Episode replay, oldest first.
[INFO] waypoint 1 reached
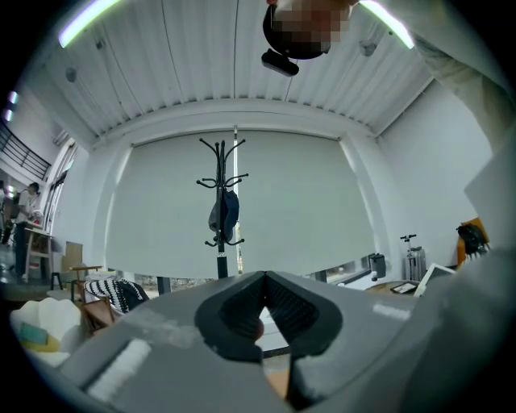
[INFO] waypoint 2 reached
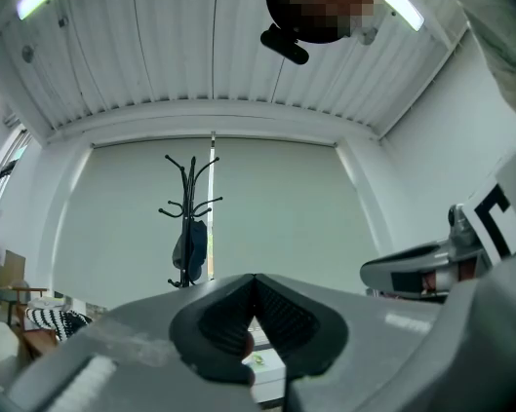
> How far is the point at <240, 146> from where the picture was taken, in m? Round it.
1.6 m.
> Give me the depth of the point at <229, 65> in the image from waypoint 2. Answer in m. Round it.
1.1 m.
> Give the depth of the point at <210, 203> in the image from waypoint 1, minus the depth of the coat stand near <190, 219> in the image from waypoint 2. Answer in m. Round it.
0.5 m.
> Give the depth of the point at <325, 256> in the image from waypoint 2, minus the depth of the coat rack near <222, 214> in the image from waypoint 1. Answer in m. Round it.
0.6 m.
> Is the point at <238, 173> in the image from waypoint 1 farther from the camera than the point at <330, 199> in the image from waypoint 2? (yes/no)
No.
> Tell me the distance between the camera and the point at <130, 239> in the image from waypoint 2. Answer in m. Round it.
1.0 m.
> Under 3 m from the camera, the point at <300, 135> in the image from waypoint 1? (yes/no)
Yes.
